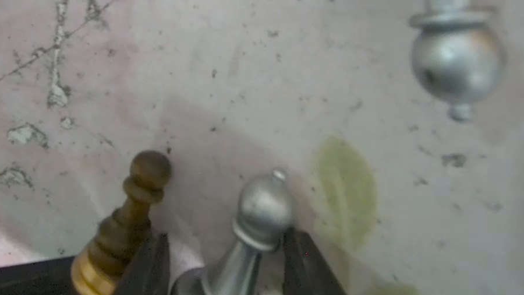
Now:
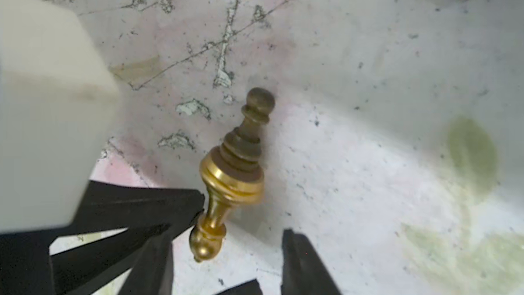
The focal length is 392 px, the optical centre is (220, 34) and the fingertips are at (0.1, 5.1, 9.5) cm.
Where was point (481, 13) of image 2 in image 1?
[350, 2]
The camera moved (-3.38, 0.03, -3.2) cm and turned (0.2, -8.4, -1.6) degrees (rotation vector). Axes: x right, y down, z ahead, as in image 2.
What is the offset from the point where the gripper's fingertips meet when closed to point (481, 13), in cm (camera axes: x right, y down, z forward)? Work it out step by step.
In image 1: (350, 2)
Lens distortion: small
Without the rotation = (350, 2) rotated by (-0.2, 8.4, 1.6) degrees = (418, 6)
Shift in x = 418 − 481 = -63 px
Pixels from centre = 418 − 220 = 198 px
Depth = (focal length × move right − pixels from centre × move ahead) / shift = (392 × (-3.38) − 198 × (-3.2)) / (-63) = (-1324.96 − (-633.6)) / (-63) = -691.36 / (-63) = 11.0 cm
Right of the camera = (x − centre x) × depth / focal length = (481 − 220) × 11.0 / 392 = 7.3 cm
Down from the camera = (y − centre y) × depth / focal length = (13 − 34) × 11.0 / 392 = -0.6 cm
Offset = (right, down, depth) − fingertips = (7.3, -0.6, 11.0) − (0.1, 5.1, 9.5) = (7.2, -5.7, 1.5) cm
Between the fingers? no
